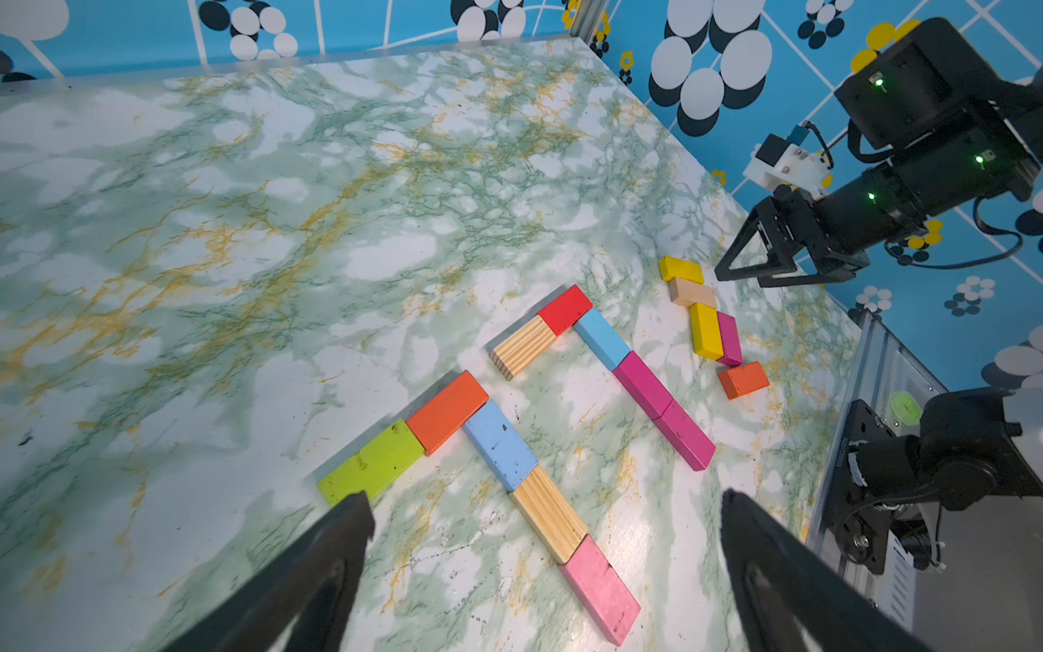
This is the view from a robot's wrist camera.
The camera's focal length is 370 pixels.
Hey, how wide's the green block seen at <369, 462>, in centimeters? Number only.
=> 3
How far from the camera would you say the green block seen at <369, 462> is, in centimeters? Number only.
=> 24
